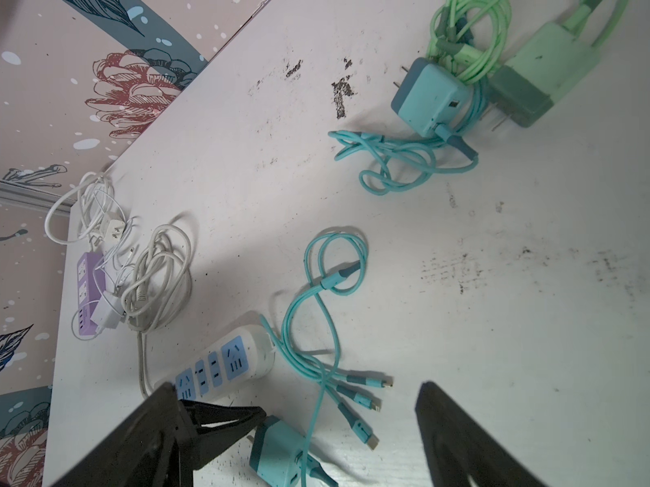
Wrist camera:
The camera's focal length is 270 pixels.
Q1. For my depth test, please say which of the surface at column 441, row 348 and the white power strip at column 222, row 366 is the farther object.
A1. The white power strip at column 222, row 366

